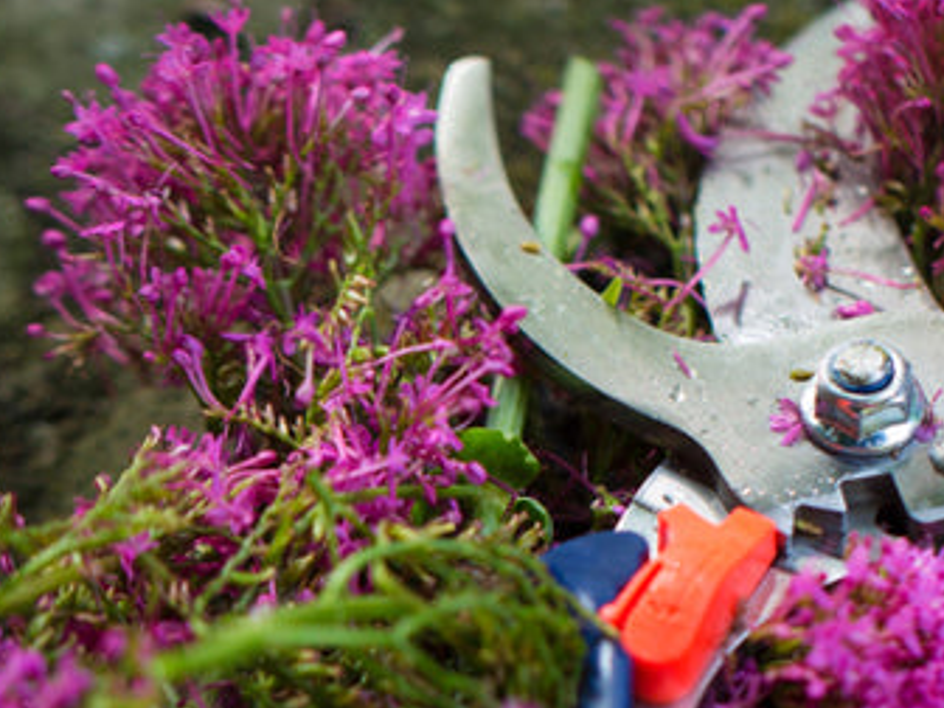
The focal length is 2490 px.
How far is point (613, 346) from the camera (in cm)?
32.2
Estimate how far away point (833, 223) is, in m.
0.341
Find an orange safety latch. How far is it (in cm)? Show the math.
Pixel: (689, 597)
Edges: (633, 695), (743, 507)
Apparent span = sqrt((743 - 633)**2 + (695 - 507)**2) = 218 px
Physical span ~ 2.6 cm
Distance = focal length * physical span / apparent span = 2490 * 2.6 / 218 = 29.7 cm
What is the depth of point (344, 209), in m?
0.344
